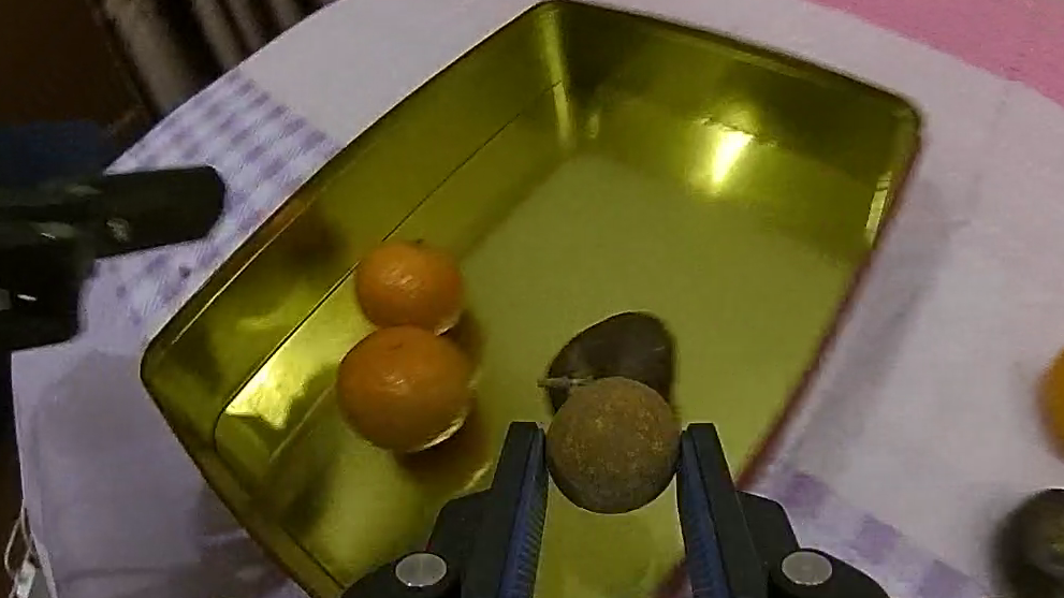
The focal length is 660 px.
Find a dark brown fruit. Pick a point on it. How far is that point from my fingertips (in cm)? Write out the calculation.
Where the fingertips would meet: pixel (613, 457), depth ~ 12.9 cm
Dark brown fruit: pixel (615, 429), depth ~ 11.2 cm
Forward = object depth - fingertip depth = 11.2 - 12.9 = -1.7 cm
Right of the fingertips ~ 0.0 cm
Down from the fingertips ~ -1.0 cm
Distance = sqrt(forward**2 + right**2 + down**2) = sqrt((-1.7)**2 + 0.0**2 + (-1.0)**2) = 2.0 cm
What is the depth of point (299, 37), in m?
0.391
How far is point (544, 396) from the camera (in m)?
0.210
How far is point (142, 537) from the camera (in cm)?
18.5
